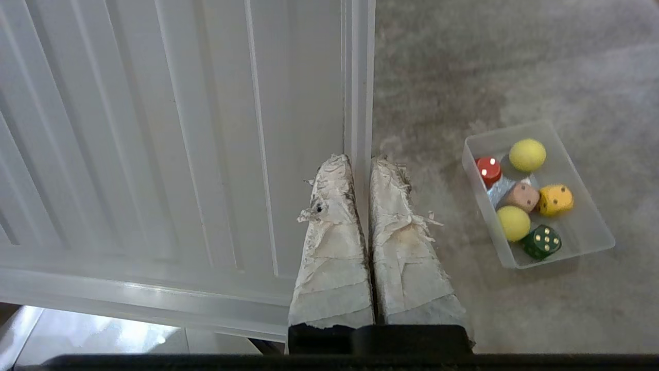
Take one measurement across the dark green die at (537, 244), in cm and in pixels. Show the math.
True span ≈ 6.3 cm
Endpoints: (526, 253), (556, 232)
Span in pixels = √((556 - 526)² + (253 - 232)²) = 37 px
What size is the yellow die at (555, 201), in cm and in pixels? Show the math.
True span ≈ 5.8 cm
Endpoints: (555, 185), (555, 215)
Span in pixels = 215 - 185 = 30 px
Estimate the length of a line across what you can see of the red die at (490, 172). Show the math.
True span ≈ 5.3 cm
Endpoints: (484, 157), (495, 182)
Span in pixels = √((495 - 484)² + (182 - 157)²) = 27 px
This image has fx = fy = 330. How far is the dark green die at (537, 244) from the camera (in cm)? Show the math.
Depth = focal length × true span / span in pixels = 330 × 6.3 / 37 = 56.2 cm
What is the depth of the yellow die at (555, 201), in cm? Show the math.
Depth = focal length × true span / span in pixels = 330 × 5.8 / 30 = 63.8 cm
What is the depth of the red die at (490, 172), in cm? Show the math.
Depth = focal length × true span / span in pixels = 330 × 5.3 / 27 = 64.8 cm
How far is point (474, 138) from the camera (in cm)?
66.1
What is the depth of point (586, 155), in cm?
70.5
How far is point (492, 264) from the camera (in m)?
0.64
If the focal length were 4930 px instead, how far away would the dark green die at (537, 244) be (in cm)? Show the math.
Depth = focal length × true span / span in pixels = 4930 × 6.3 / 37 = 839.4 cm
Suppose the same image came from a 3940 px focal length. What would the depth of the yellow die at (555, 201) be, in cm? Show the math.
Depth = focal length × true span / span in pixels = 3940 × 5.8 / 30 = 761.7 cm
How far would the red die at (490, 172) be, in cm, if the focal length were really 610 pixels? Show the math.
Depth = focal length × true span / span in pixels = 610 × 5.3 / 27 = 119.7 cm
